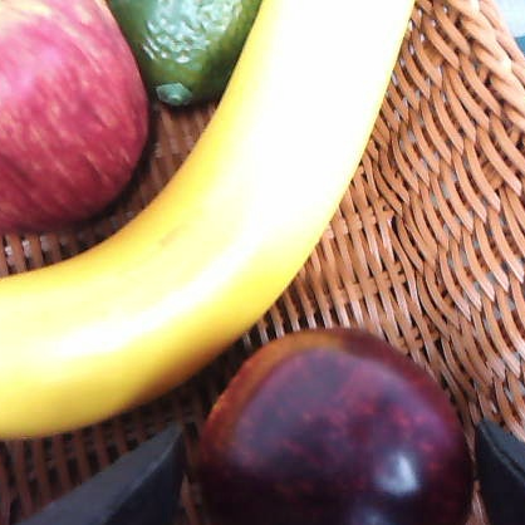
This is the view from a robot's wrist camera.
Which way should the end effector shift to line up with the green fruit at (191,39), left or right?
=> left
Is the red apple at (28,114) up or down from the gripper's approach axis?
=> up
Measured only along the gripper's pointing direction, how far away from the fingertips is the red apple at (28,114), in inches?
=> 1.1 in
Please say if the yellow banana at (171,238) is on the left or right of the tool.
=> left
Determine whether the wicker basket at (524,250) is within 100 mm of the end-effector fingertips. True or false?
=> true
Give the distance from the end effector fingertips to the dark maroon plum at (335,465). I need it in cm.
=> 1.9 cm
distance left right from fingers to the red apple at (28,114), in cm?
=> 6.8 cm left
